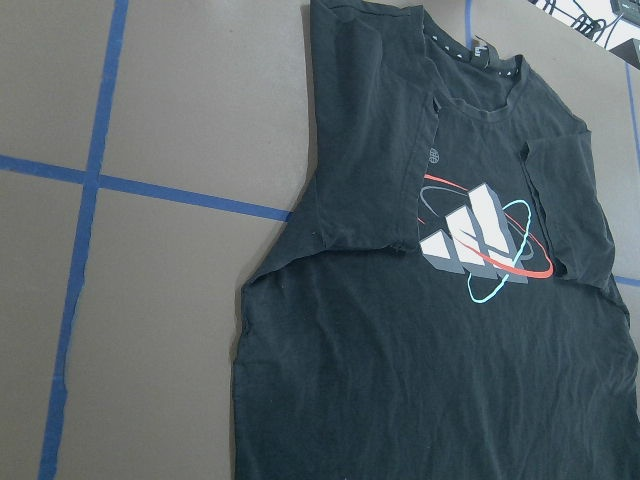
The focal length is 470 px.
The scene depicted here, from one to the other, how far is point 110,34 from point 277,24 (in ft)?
0.511

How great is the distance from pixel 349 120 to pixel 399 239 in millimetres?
128

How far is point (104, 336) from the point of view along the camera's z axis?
31.6cm

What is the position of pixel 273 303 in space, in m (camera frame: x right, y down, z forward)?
(-0.039, 0.050, 0.383)

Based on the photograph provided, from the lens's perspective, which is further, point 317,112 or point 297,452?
point 317,112

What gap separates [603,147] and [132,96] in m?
0.677

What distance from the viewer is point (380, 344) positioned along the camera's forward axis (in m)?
0.426

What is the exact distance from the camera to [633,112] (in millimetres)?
783

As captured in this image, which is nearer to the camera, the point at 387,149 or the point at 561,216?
the point at 387,149

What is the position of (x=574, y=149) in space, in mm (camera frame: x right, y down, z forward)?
(356, -131, 651)

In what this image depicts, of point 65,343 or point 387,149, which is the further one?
point 387,149

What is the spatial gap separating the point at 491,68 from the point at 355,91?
225 millimetres

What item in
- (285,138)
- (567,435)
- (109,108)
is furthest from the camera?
(567,435)

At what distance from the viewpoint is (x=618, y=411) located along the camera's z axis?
592mm

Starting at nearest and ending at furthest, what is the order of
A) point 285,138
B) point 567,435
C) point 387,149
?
point 285,138, point 387,149, point 567,435

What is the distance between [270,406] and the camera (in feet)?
1.192

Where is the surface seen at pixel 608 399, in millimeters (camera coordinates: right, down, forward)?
(364, 198, 586)

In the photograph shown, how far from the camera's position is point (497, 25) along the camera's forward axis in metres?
0.630

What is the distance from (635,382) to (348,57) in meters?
0.572

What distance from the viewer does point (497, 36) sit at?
2.054 ft

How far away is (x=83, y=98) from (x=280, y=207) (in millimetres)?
171

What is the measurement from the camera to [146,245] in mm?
342

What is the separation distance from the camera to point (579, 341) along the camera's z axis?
578mm
